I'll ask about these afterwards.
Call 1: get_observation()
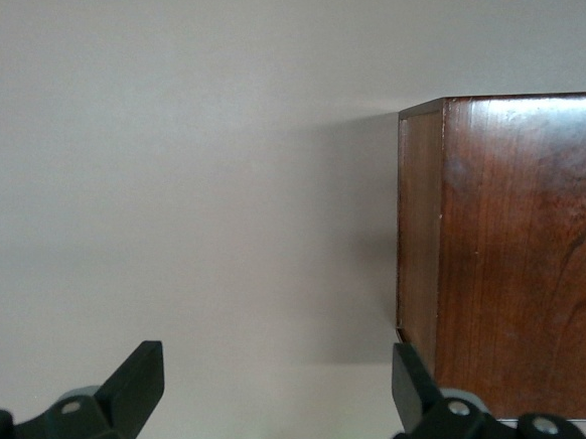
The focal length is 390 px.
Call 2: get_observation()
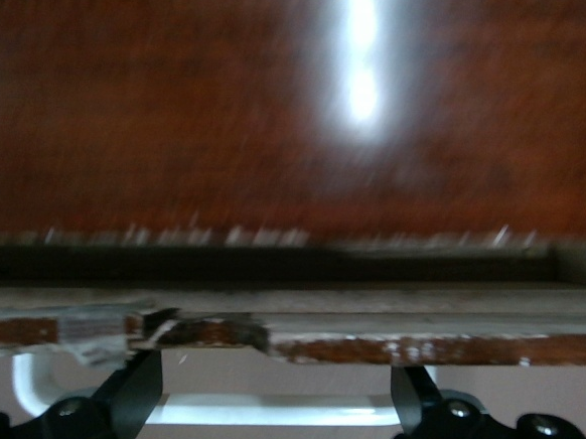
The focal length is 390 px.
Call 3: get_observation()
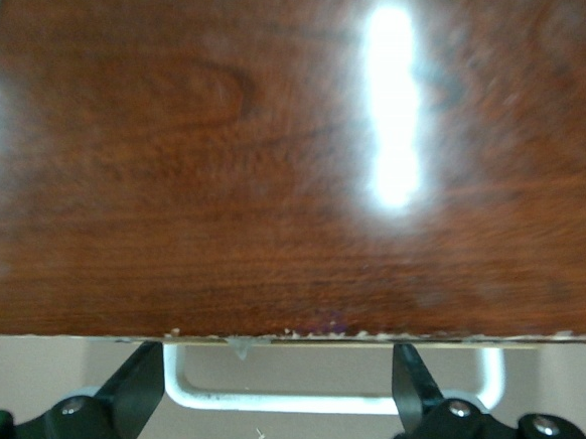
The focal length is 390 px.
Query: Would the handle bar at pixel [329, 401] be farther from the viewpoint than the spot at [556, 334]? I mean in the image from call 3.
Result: yes
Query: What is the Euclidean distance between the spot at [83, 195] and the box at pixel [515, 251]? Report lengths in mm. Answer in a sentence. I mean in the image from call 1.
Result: A straight line from the spot at [83, 195] to the box at pixel [515, 251] would be 613 millimeters long.
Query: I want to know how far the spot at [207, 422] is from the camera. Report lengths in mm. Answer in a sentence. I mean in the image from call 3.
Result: The distance between the lens and the spot at [207, 422] is 343 millimeters.
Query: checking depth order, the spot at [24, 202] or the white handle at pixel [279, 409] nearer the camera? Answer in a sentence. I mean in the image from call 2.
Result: The nearer to the camera, of the spot at [24, 202] and the white handle at pixel [279, 409], is the spot at [24, 202].
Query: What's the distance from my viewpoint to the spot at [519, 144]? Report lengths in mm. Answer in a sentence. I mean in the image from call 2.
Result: The camera sees the spot at [519, 144] at a depth of 98 millimeters.
